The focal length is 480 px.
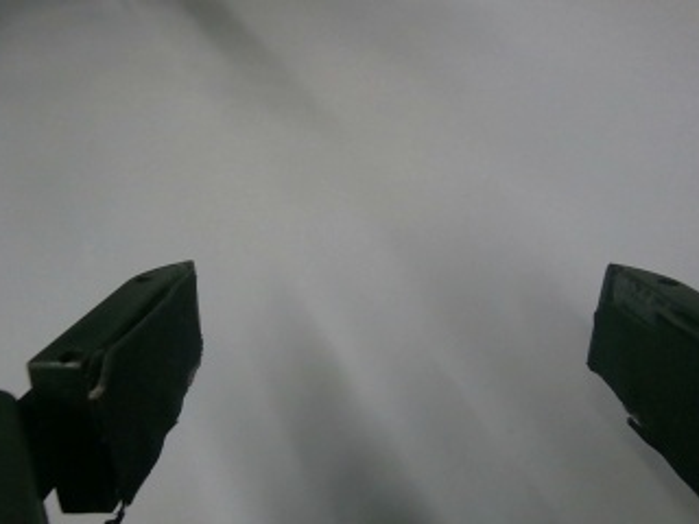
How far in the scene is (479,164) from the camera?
0.19 meters

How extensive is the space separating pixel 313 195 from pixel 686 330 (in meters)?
0.14

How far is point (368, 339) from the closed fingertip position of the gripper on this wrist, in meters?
0.05

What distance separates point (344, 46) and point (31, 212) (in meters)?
0.17

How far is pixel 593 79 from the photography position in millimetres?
212

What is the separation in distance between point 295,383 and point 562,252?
10.0 centimetres

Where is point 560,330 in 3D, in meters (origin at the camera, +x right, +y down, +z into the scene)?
(0.066, 0.022, 0.149)

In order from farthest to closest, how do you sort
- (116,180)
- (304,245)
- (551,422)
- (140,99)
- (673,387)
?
(140,99) → (116,180) → (304,245) → (551,422) → (673,387)

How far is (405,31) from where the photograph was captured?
0.25 metres

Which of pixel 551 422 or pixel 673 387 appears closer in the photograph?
pixel 673 387

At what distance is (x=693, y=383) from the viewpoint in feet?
0.23

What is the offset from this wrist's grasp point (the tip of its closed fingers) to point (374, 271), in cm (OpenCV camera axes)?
(0.1, -0.3, 5.6)

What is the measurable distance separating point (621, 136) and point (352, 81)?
0.12 metres

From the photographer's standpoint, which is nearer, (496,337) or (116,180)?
(496,337)

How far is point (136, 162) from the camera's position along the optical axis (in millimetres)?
219

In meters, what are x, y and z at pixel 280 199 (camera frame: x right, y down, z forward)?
(-0.028, -0.025, 0.194)

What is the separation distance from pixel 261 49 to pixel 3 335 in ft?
0.60

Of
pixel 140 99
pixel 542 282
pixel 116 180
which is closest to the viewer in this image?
pixel 542 282

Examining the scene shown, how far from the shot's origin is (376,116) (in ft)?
0.70

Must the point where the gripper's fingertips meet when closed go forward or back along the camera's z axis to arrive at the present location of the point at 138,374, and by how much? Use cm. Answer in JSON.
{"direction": "back", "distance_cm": 4.1}

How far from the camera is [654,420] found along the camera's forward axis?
77mm

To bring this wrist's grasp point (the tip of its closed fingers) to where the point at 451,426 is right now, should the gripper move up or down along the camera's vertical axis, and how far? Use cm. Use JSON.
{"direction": "down", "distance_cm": 4.1}

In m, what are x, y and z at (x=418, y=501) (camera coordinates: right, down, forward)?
(0.019, 0.064, 0.127)

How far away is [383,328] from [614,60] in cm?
17.1

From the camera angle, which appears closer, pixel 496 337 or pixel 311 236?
pixel 496 337

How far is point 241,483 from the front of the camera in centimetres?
13.6

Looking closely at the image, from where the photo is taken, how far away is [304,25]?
10.41 inches
